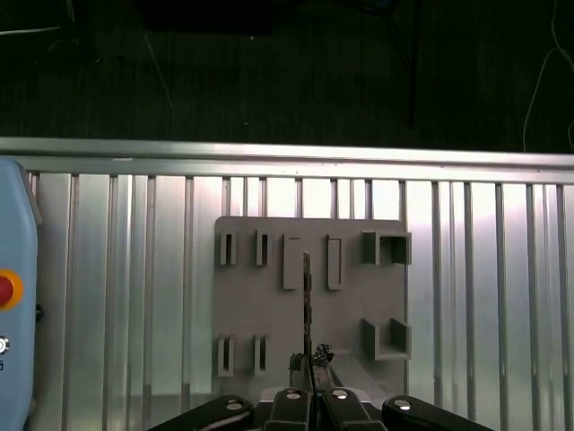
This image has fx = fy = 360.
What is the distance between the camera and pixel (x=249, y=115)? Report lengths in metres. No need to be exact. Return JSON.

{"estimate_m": 1.2}

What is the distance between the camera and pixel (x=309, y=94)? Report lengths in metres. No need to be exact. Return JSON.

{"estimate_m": 1.2}

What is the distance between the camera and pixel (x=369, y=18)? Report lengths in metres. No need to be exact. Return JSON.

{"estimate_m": 1.3}

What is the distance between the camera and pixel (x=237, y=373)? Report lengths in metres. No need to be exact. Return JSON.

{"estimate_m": 0.4}

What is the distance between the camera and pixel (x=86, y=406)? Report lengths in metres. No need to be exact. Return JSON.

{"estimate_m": 0.4}

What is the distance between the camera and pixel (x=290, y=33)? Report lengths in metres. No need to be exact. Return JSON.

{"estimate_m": 1.2}

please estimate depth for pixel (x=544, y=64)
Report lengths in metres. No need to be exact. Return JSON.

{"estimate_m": 1.3}

